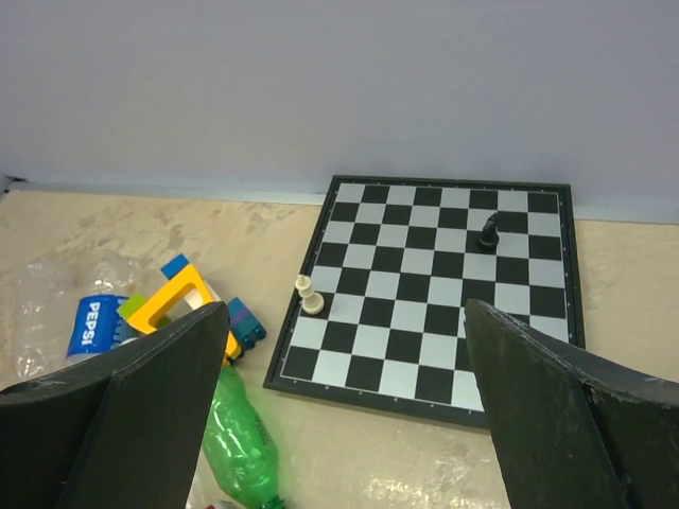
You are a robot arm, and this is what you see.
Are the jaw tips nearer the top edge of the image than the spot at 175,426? Yep.
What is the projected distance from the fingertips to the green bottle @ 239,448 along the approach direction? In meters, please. 0.03 meters or so.
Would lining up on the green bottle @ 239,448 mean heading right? Nope
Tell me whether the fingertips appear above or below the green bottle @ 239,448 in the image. In the image, the fingertips are above the green bottle @ 239,448.
